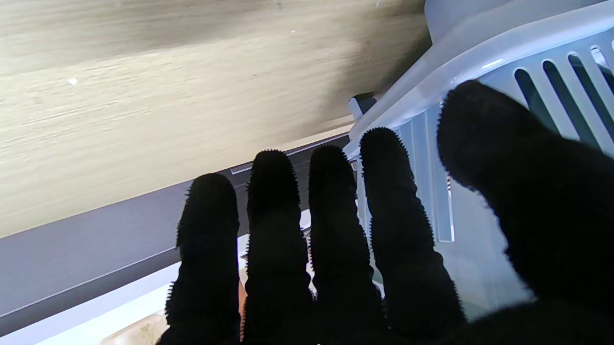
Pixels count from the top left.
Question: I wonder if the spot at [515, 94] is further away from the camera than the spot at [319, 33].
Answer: Nope.

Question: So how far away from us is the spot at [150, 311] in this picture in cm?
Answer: 51.0

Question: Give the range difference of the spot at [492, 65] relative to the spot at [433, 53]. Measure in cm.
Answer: -4.0

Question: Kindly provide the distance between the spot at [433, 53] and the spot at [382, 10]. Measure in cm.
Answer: 4.5

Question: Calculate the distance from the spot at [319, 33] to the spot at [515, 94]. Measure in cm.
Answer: 12.6

